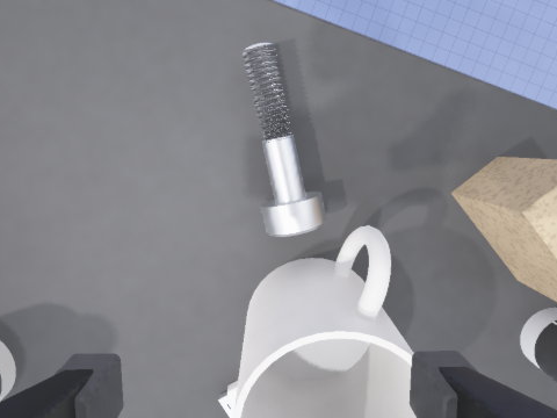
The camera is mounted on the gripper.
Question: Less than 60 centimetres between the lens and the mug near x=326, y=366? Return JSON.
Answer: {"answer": true}

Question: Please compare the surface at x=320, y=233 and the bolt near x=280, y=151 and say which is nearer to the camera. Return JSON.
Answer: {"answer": "bolt near x=280, y=151"}

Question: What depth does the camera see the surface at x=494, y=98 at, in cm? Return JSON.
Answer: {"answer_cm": 25.4}

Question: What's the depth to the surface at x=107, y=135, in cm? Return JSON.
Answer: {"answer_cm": 25.3}

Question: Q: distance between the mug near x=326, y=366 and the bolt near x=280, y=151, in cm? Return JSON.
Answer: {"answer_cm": 15.5}

